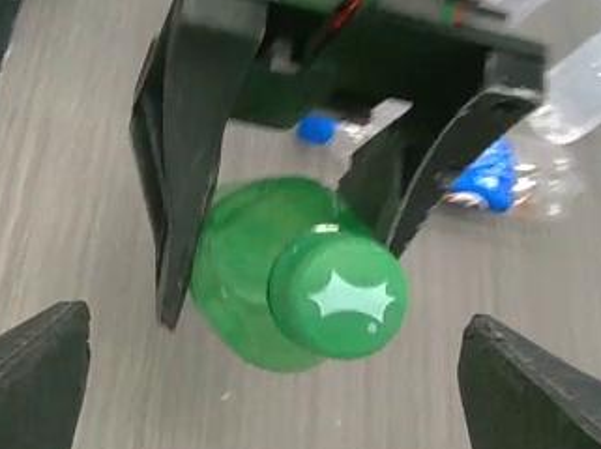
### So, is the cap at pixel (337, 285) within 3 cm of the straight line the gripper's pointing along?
yep

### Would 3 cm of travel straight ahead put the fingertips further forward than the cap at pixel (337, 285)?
yep

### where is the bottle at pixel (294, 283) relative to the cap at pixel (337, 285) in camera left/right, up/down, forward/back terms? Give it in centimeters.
1.0 cm to the left / 0.0 cm up / 0.1 cm forward

